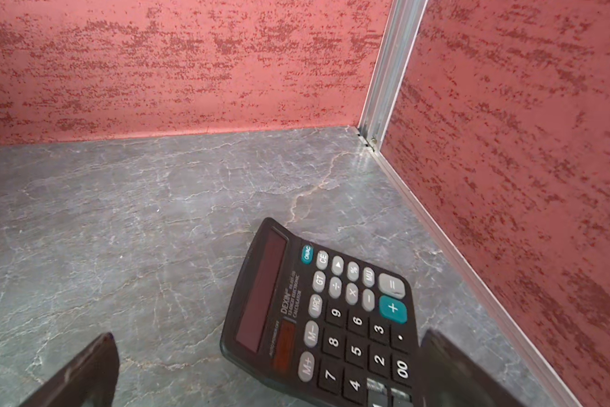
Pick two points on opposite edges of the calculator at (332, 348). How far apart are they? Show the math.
True size ~ 12.2 cm
Endpoints: (311, 403), (367, 262)
Size in pixels = sqrt((367 - 311)**2 + (403 - 262)**2) = 152 px
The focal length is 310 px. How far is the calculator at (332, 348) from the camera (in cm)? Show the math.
Depth = focal length * true size / size in pixels = 310 * 12.2 / 152 = 24.9 cm
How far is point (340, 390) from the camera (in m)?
0.204
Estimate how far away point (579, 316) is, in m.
0.263
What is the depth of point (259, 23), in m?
0.409
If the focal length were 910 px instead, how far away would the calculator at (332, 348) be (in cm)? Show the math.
Depth = focal length * true size / size in pixels = 910 * 12.2 / 152 = 73.0 cm
